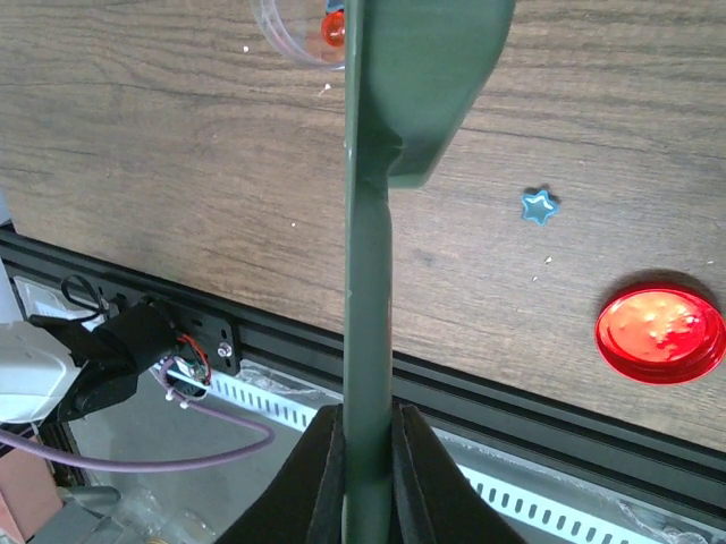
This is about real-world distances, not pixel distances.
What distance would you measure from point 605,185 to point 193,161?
1.014 ft

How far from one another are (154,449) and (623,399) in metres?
0.601

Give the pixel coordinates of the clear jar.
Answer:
(285,33)

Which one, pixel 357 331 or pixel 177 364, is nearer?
pixel 357 331

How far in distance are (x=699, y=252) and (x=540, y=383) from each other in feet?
0.429

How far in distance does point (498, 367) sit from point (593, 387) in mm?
63

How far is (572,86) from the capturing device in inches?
9.18

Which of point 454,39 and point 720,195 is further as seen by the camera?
point 720,195

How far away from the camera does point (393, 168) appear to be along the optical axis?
0.330 feet

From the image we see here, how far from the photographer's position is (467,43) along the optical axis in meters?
0.075

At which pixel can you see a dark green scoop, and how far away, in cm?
(369, 273), 8.5 cm

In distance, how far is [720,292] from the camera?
0.793 ft

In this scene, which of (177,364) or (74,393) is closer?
(74,393)

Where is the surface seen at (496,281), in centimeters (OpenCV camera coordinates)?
(9.1, 0.7, 29.8)

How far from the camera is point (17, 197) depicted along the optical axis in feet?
1.690

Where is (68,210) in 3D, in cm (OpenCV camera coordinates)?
(-32.1, -6.8, 48.2)

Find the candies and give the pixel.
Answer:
(331, 24)

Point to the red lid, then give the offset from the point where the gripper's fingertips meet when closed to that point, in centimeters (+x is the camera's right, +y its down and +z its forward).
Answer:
[659, 336], offset (17.9, 0.4, 16.9)

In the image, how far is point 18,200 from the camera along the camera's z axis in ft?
1.694

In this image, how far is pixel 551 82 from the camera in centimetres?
23.7

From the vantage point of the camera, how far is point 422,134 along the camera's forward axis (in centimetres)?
9.5
